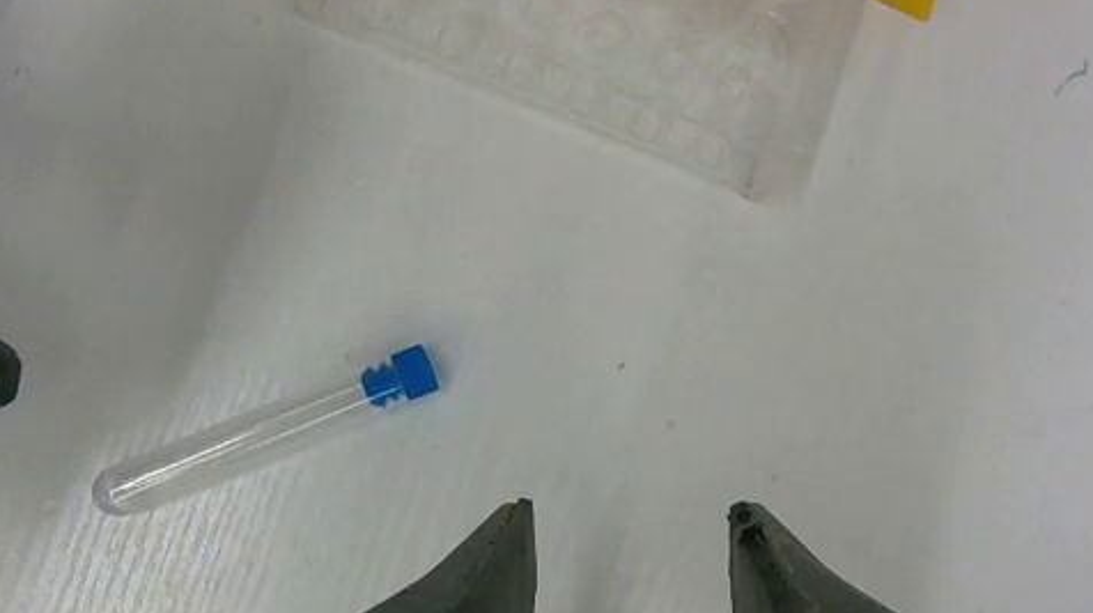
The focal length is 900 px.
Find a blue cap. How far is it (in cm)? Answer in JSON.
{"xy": [405, 379], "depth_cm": 22.3}
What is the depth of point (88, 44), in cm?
22.3
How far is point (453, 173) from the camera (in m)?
0.24
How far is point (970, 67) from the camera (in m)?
0.27
